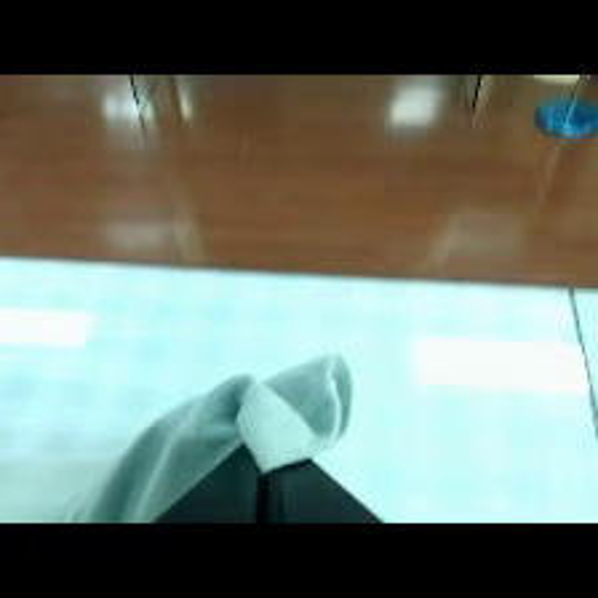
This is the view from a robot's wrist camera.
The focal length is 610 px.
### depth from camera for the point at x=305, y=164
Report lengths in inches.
Around 41.4 inches.

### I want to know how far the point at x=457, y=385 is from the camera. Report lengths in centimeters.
Around 76.5 centimeters.

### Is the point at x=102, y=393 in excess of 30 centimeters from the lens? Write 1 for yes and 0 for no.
1

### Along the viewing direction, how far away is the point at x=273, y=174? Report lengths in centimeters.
Around 103.9 centimeters.

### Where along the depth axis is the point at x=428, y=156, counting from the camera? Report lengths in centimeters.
Around 103.7 centimeters.

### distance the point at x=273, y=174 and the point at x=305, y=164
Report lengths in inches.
Around 2.4 inches.

